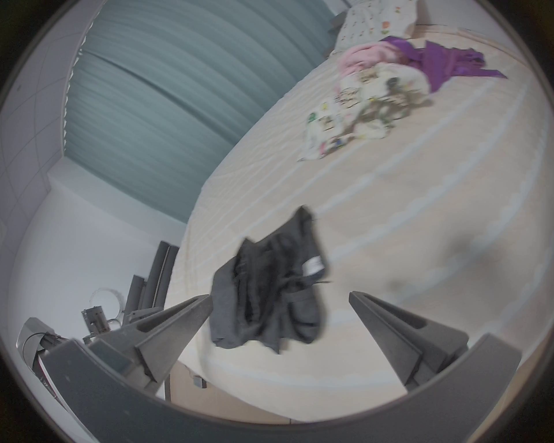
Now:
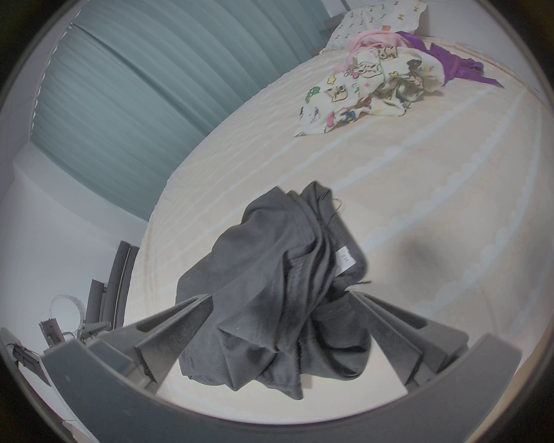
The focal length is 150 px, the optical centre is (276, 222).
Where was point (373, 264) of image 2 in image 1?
[335, 269]
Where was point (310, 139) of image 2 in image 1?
[309, 164]
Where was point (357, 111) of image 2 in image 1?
[344, 137]
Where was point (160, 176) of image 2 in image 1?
[194, 183]
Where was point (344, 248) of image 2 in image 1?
[318, 257]
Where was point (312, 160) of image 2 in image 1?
[307, 185]
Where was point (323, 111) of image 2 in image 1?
[317, 139]
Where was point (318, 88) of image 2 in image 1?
[314, 114]
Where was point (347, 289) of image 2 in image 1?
[314, 284]
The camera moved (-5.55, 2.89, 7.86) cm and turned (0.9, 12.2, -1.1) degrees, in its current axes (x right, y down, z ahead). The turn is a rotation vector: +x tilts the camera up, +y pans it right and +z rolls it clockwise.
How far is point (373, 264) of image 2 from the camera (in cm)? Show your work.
Match in image 1: (335, 269)
Lens distortion: too large to triangulate
Depth by eye ≈ 11.7 cm
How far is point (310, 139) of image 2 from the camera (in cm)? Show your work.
Match in image 1: (309, 164)
Lens distortion: too large to triangulate
Depth by eye ≈ 24.9 cm
